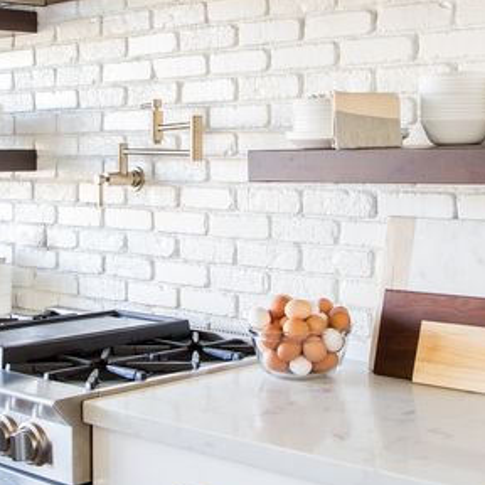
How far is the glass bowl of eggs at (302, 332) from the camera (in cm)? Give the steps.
Edge pixels: (251, 329), (351, 329)
Actual size ≈ 20.3 cm
Apparent size = 351 − 251 = 100 px
Focal length ≈ 1080 px
Distance from the camera = focal length × actual size ÷ apparent size = 1080 × 20.3 ÷ 100 = 219.2 cm
